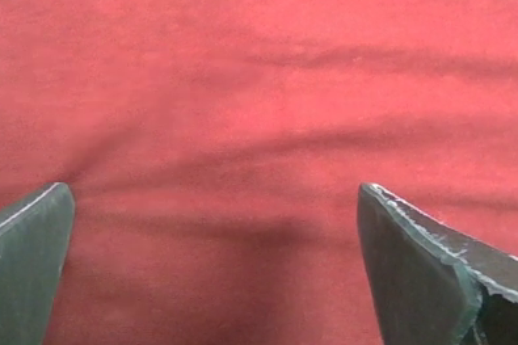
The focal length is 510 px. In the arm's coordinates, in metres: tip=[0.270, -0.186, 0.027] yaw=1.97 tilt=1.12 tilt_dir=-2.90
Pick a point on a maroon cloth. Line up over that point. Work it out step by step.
Maroon cloth: at (215, 11)
Going straight down, the gripper lands at: (196, 202)
Error right in the picture ≈ 0.005 m
Error up in the picture ≈ 0.068 m
Picture right, in the arm's axes = (cos(yaw), sin(yaw)) = (cos(1.97), sin(1.97)) = (-0.389, 0.921)
Picture up, in the arm's axes = (-sin(yaw), cos(yaw)) = (-0.921, -0.389)
Move = error right × picture right + error up × picture up = 0.005 × (-0.389, 0.921) + 0.068 × (-0.921, -0.389) = (-0.065, -0.022) m
New position = tip + move = (0.270, -0.186) + (-0.065, -0.022) = (0.205, -0.208) m
Distance to move = √((-0.065)² + (-0.022)²) = 0.069 m
Lined up before moving (within 0.02 m)? 0.069 ≥ 0.02, so no
